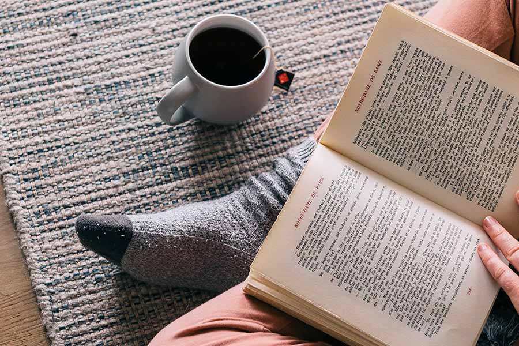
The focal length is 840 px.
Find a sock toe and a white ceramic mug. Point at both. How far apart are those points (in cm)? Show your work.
Sock toe: pixel (105, 234), depth ≈ 78.5 cm
White ceramic mug: pixel (212, 93), depth ≈ 78.4 cm
Difference in the image plane ≈ 16.5 cm
Depth difference = 78.5 - 78.4 = 0.1 cm
Total distance = sqrt(difference in the image plane^2 + depth difference^2) = sqrt(16.5^2 + 0.1^2) = 16.5 cm
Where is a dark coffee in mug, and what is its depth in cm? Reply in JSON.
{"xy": [226, 56], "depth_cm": 82.1}
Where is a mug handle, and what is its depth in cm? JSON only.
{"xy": [176, 102], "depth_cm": 78.2}
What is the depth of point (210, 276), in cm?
82.6
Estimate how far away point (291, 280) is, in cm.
69.8
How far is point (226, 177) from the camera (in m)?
0.887
